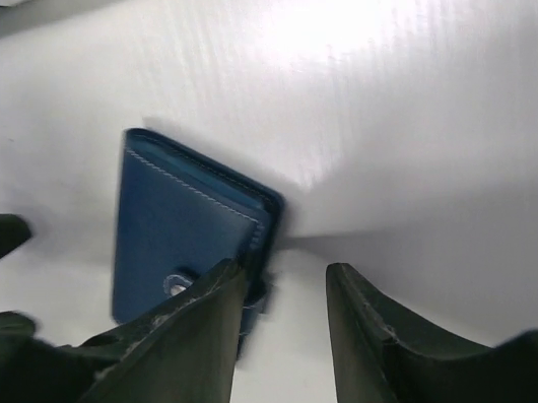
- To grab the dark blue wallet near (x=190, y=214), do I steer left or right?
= left
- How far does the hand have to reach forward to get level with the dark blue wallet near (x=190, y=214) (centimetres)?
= 2.3
